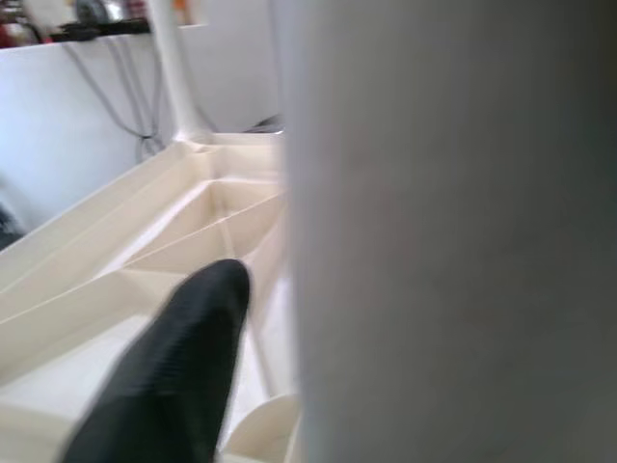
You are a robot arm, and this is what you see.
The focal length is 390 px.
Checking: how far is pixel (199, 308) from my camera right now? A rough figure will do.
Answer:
3 in
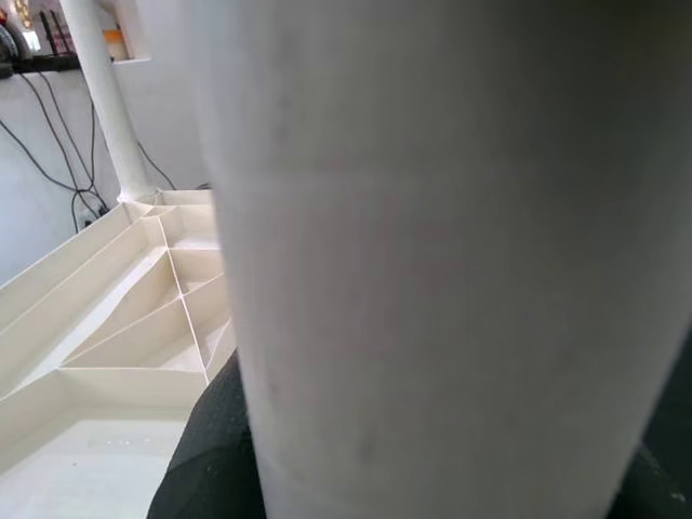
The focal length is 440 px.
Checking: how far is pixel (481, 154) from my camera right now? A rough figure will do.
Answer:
2 in
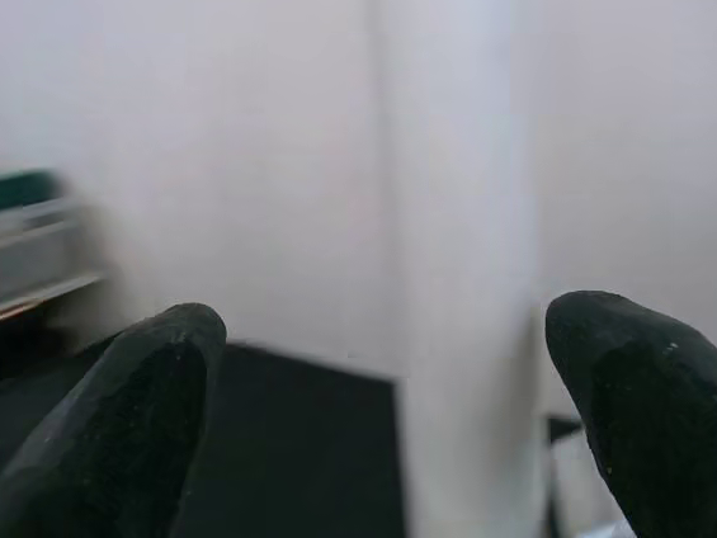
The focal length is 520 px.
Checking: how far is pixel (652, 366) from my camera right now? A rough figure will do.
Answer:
3 in
